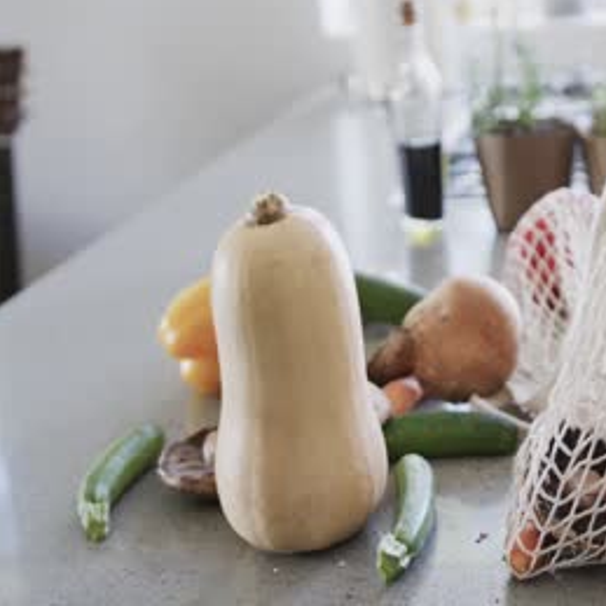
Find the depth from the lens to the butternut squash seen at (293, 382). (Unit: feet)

4.3 ft

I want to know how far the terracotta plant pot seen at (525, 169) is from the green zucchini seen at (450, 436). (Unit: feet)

2.0 ft

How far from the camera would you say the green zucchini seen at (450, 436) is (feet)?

4.9 ft

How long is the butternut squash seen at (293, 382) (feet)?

0.9 ft

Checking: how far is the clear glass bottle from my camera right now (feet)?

6.9 ft

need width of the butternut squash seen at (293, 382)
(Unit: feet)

0.3 ft

